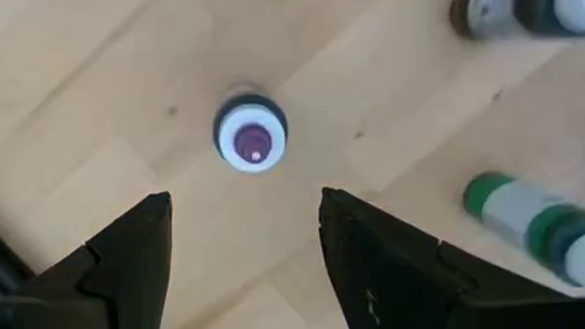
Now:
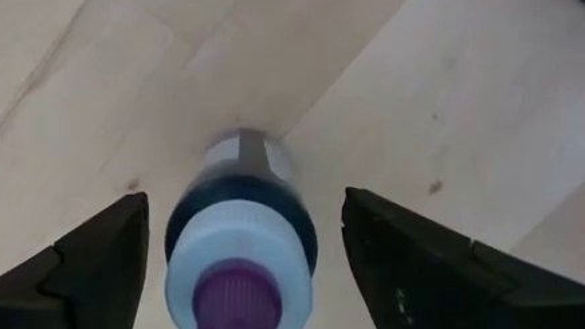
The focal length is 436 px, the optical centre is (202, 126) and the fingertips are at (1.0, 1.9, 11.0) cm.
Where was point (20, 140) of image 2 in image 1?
[101, 72]
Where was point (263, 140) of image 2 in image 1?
[260, 91]
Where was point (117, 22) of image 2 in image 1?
[176, 4]
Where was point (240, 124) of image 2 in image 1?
[246, 79]
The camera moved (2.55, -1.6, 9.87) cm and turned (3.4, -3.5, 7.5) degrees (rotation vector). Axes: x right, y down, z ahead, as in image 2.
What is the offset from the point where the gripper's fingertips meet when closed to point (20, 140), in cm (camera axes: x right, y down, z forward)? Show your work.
In image 1: (101, 72)
Lens distortion: small
With the camera's turn undone = (101, 72) rotated by (-3.4, 3.5, -7.5) degrees = (125, 110)
Parallax in x = 125 - 20 = 105 px
Pixels from centre = 125 - 202 = -77 px
Depth = (focal length · move right - pixels from centre · move ahead) / parallax = (436 · 2.55 - (-77) · 9.87) / 105 = (1111.8 - (-759.99)) / 105 = 1871.79 / 105 = 17.8 cm
Right of the camera = (x - centre x) · depth / focal length = (20 - 202) · 17.8 / 436 = -7.4 cm
Down from the camera = (y - centre y) · depth / focal length = (140 - 126) · 17.8 / 436 = 0.6 cm
Offset = (right, down, depth) - fingertips = (-7.4, 0.6, 17.8) - (1.0, 1.9, 11.0) = (-8.4, -1.3, 6.8) cm
Between the fingers? no
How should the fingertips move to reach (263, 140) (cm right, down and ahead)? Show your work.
In image 1: (260, 91)
Lens distortion: small
With the camera's turn undone = (260, 91) rotated by (-3.4, 3.5, -7.5) degrees = (284, 108)
Parallax in y = 108 - 140 = -32 px
Pixels from centre = 108 - 126 = -18 px
Depth = (focal length · move down - pixels from centre · move ahead) / parallax = (436 · (-1.6) - (-18) · 9.87) / (-32) = (-697.6 - (-177.66)) / (-32) = -519.94 / (-32) = 16.2 cm
Right of the camera = (x - centre x) · depth / focal length = (263 - 202) · 16.2 / 436 = 2.3 cm
Down from the camera = (y - centre y) · depth / focal length = (140 - 126) · 16.2 / 436 = 0.5 cm
Offset = (right, down, depth) - fingertips = (2.3, 0.5, 16.2) - (1.0, 1.9, 11.0) = (1.3, -1.4, 5.2) cm
Between the fingers? no
